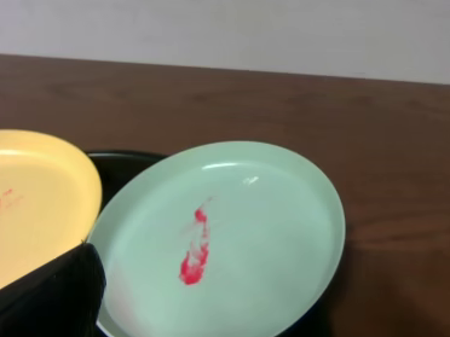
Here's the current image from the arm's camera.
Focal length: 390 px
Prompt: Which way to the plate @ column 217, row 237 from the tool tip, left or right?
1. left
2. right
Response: 1

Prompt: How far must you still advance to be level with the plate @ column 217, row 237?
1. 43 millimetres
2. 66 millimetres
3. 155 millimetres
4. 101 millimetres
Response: 3

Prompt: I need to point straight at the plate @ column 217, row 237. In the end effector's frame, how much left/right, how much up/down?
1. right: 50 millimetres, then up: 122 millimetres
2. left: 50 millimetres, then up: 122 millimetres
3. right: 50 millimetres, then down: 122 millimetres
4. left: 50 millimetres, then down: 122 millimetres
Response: 4

